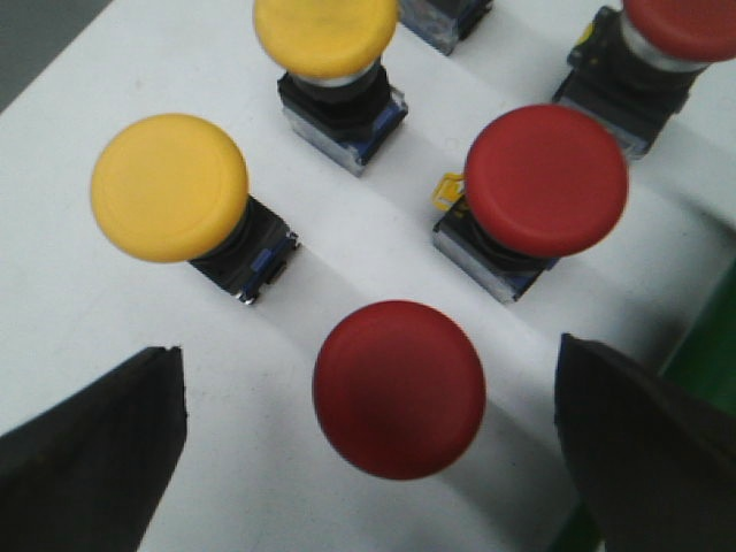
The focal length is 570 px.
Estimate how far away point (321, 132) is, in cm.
19.6
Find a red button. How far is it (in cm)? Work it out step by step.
Location: (399, 384)
Edge pixels: (399, 301), (399, 478)
Span in the image = 478 - 301 = 177 px
True span ~ 3.8 cm
Distance = focal length * true span / span in the image = 570 * 3.8 / 177 = 12.2 cm
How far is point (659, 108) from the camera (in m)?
0.176
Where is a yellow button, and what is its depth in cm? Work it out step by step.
Location: (169, 178)
Edge pixels: (92, 188), (247, 188)
Span in the image = 247 - 92 = 155 px
True span ~ 3.8 cm
Distance = focal length * true span / span in the image = 570 * 3.8 / 155 = 14.0 cm
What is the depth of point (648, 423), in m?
0.080
